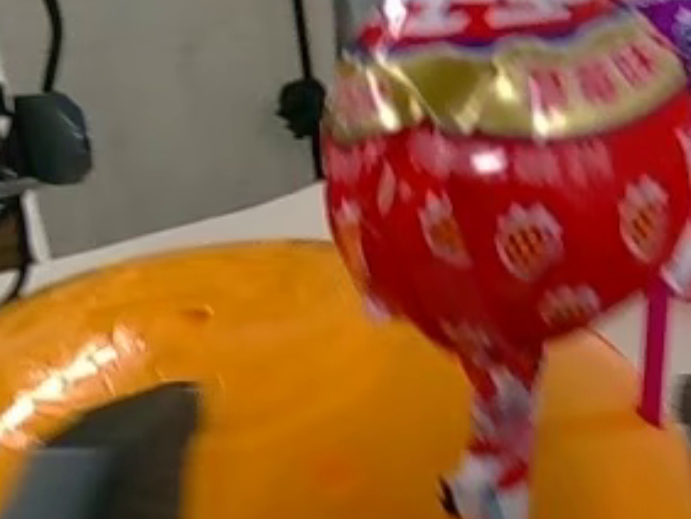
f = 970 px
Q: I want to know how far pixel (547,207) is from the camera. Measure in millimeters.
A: roughly 79 mm
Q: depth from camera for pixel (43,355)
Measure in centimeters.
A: roughly 15.6 cm
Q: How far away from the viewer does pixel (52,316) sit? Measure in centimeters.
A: roughly 16.7 cm
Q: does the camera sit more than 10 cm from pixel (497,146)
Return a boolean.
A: false
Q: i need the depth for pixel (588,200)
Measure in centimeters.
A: roughly 7.9 cm
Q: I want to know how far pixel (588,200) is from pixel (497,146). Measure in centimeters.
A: roughly 0.9 cm
